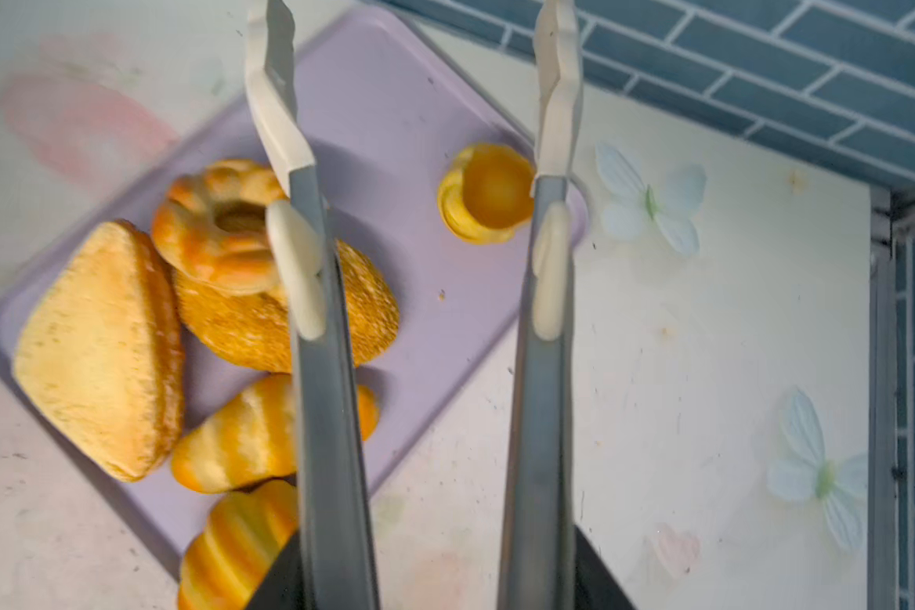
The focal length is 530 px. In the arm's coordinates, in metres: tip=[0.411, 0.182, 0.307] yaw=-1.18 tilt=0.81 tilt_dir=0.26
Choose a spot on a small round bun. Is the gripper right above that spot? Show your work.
Small round bun: pixel (484, 193)
Spot straight below the gripper: (367, 473)
Error right in the picture ≈ 0.076 m
Error up in the picture ≈ 0.174 m
Picture right, in the arm's axes = (cos(yaw), sin(yaw)) = (cos(-1.18), sin(-1.18)) = (0.381, -0.925)
Picture up, in the arm's axes = (-sin(yaw), cos(yaw)) = (0.925, 0.381)
Move = error right · picture right + error up · picture up = 0.076 · (0.381, -0.925) + 0.174 · (0.925, 0.381) = (0.190, -0.004) m
Goal = tip + move = (0.411, 0.182) + (0.190, -0.004) = (0.601, 0.178) m
Distance to move = √(0.190² + (-0.004)²) = 0.190 m
Lined up (within 0.02 m)? 0.190 ≥ 0.02, so no
